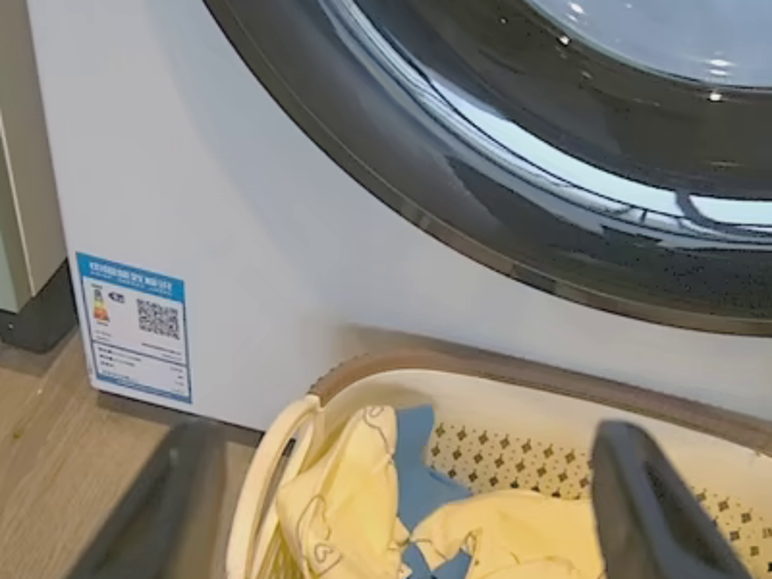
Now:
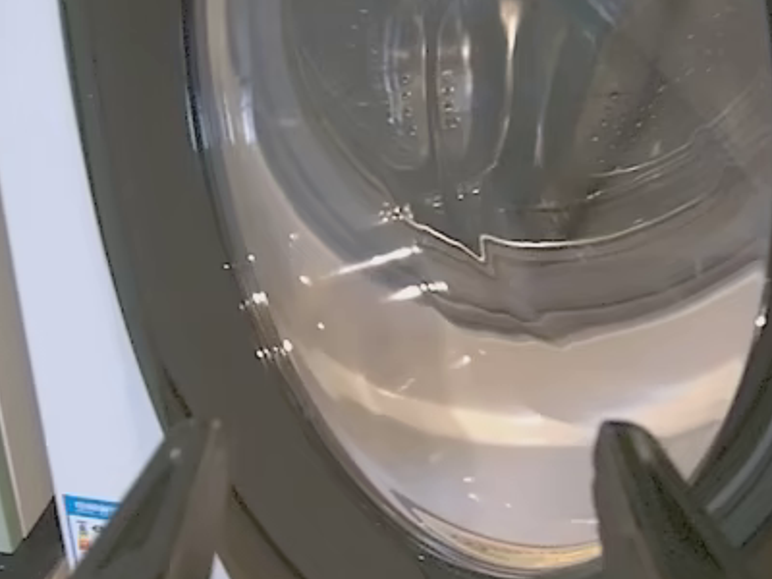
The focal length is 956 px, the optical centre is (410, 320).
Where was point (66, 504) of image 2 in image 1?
[80, 265]
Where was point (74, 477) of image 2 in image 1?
[89, 237]
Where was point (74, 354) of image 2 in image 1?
[91, 81]
